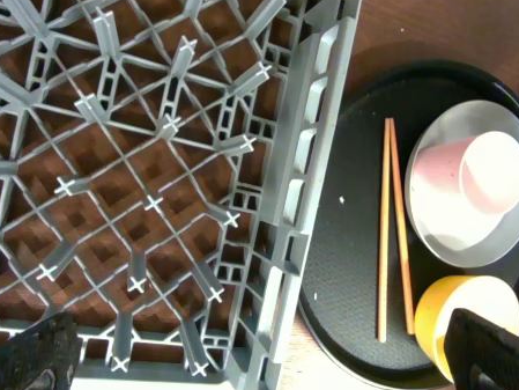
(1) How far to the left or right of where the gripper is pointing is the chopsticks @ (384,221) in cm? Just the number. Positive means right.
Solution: +12.8
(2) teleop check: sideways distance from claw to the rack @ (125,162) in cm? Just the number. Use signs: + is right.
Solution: -11.6
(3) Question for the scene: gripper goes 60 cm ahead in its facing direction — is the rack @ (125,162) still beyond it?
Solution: no
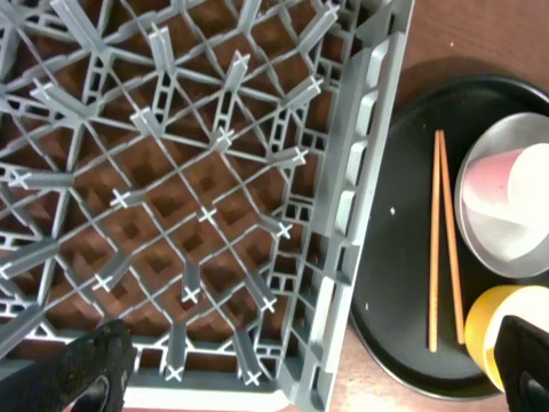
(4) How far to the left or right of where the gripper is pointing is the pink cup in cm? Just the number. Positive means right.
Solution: +19.3
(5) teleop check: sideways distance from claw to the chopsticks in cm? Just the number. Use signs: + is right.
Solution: +12.8
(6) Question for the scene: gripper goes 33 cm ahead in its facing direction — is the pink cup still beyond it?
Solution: no
